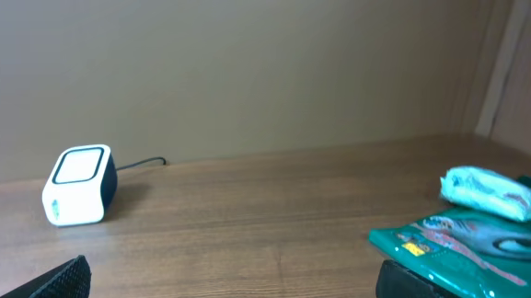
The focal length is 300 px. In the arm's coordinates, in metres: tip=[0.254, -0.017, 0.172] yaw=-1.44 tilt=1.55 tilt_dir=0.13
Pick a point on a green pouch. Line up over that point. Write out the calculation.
Green pouch: pixel (464, 247)
Going straight down, the gripper lands: below the picture
Gap right in the picture ≈ 0.240 m
Gap up in the picture ≈ 0.185 m
Picture right, in the arm's axes = (cos(yaw), sin(yaw)) = (cos(-1.44), sin(-1.44)) = (0.130, -0.991)
Picture up, in the arm's axes = (-sin(yaw), cos(yaw)) = (0.991, 0.130)
Move = gap right · picture right + gap up · picture up = 0.240 · (0.130, -0.991) + 0.185 · (0.991, 0.130) = (0.215, -0.214) m
New position = tip + move = (0.254, -0.017) + (0.215, -0.214) = (0.469, -0.231) m
Distance to move = √(0.215² + (-0.214)²) = 0.303 m
Lined up to begin with (within 0.02 m)? 0.303 ≥ 0.02, so no
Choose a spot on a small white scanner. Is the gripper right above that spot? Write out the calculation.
Small white scanner: pixel (82, 183)
Going straight down, the gripper lands: below the picture
Gap right in the picture ≈ -0.245 m
Gap up in the picture ≈ 0.326 m
Picture right, in the arm's axes = (cos(yaw), sin(yaw)) = (cos(-1.44), sin(-1.44)) = (0.130, -0.991)
Picture up, in the arm's axes = (-sin(yaw), cos(yaw)) = (0.991, 0.130)
Move = gap right · picture right + gap up · picture up = -0.245 · (0.130, -0.991) + 0.326 · (0.991, 0.130) = (0.291, 0.285) m
New position = tip + move = (0.254, -0.017) + (0.291, 0.285) = (0.545, 0.268) m
Distance to move = √(0.291² + 0.285²) = 0.407 m
Lined up (within 0.02 m)? 0.407 ≥ 0.02, so no
